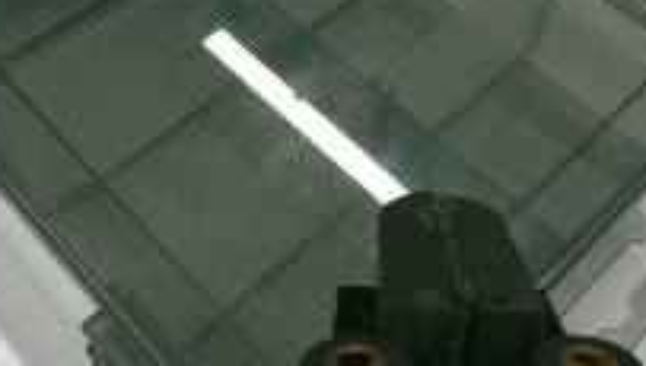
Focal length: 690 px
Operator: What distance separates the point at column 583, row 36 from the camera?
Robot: 16.6 cm
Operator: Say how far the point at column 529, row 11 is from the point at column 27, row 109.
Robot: 11.4 cm
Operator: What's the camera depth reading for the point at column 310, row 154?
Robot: 13.7 cm
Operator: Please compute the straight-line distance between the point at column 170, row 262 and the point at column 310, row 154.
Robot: 3.4 cm
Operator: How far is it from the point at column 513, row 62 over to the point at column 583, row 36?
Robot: 2.4 cm
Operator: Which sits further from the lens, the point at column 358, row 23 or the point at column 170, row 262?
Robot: the point at column 358, row 23
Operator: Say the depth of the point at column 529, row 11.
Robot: 16.6 cm
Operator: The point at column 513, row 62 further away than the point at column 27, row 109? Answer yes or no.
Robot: yes
